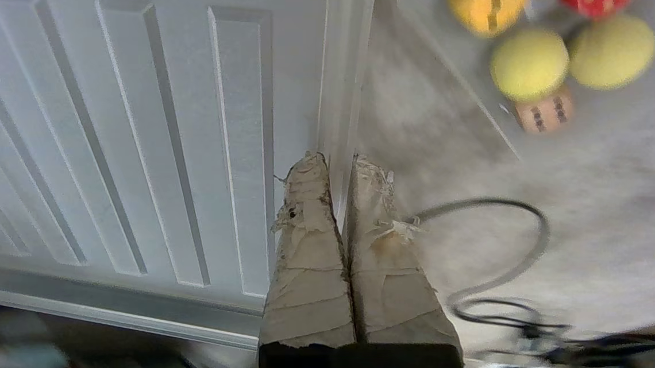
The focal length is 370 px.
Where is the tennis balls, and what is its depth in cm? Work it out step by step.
Position in the image: (530, 65)
Edges: (511, 35), (549, 93)
Size in pixels = sqrt((549 - 511)^2 + (93 - 35)^2) = 69 px
True size ≈ 6.7 cm
Depth = focal length * true size / size in pixels = 370 * 6.7 / 69 = 35.9 cm
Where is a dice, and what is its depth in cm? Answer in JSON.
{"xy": [546, 110], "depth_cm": 39.2}
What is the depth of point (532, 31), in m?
0.35
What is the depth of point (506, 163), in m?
0.48
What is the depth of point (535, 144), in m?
0.46
